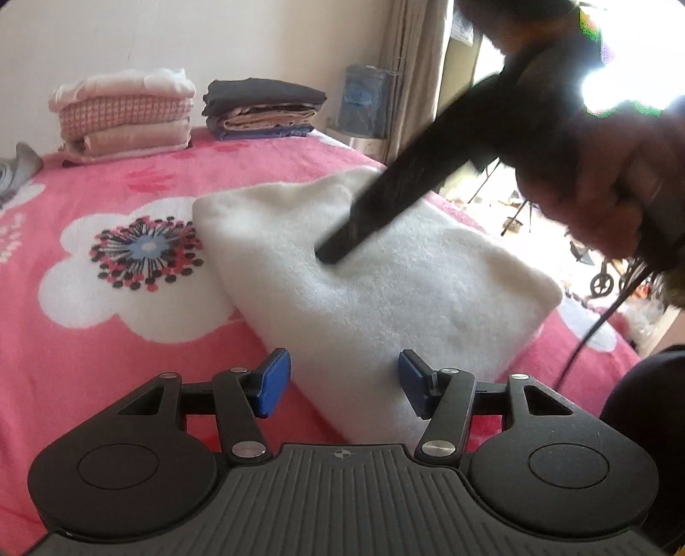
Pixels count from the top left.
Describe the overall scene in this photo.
A white, soft-looking piece of clothing or cloth lies on a pink surface printed with big white flowers, with two folded stacks of fabric behind it. A black gripper with blue tips reaches in from the bottom, and a hand holds a dark device at the right. A pale wall, a curtain and a bright area are in the background.
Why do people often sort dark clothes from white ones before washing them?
So that dye from the dark clothes doesn't stain the white ones.
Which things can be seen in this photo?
A white cloth item, a pink floral cover, two folded stacks of fabric, a large water bottle, a curtain, a hand holding a dark device, and a black gripper with blue tips.
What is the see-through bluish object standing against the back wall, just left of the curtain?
A large water bottle
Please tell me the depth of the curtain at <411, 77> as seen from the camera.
1.361 m
